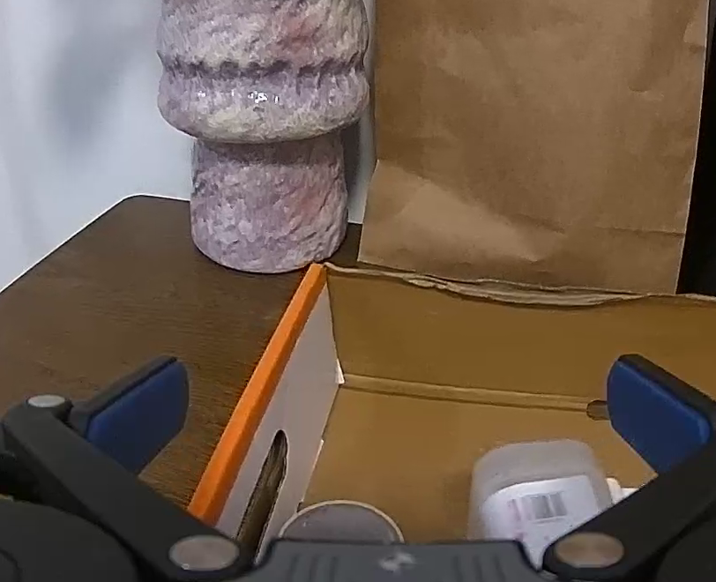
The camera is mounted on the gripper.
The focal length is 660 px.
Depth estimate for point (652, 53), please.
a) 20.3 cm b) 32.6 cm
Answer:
b)
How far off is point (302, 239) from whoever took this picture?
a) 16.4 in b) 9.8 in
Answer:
a)
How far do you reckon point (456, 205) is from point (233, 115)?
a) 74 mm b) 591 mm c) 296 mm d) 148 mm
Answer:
d)
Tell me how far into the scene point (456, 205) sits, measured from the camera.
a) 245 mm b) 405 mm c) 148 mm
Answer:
b)
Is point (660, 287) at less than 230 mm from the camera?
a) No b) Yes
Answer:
a)
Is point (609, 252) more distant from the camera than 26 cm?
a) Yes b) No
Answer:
a)
